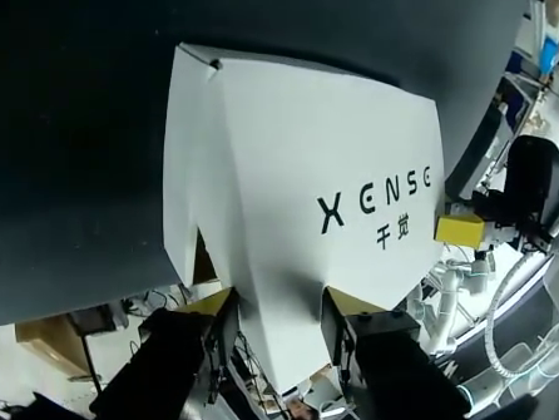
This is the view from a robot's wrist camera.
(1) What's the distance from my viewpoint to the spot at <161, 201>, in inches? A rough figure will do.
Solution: 6in
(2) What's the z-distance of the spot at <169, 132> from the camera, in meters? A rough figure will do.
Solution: 0.12m
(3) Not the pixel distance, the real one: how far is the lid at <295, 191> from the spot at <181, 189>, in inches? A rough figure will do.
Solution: 2in
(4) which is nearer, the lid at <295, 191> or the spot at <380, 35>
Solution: the lid at <295, 191>
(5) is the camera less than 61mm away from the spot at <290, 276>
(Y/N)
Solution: N
